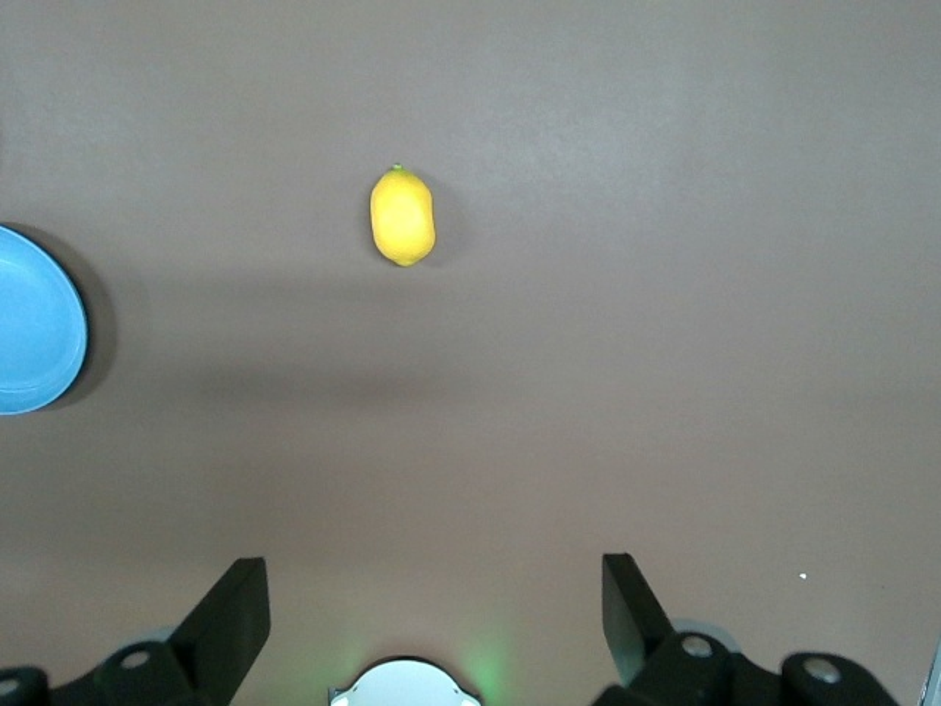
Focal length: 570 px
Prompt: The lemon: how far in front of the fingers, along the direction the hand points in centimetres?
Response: Approx. 36.6 cm.

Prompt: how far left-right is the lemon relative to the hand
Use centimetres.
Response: 5.1 cm left, roughly.

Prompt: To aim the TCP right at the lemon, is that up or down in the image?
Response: Camera frame says up.

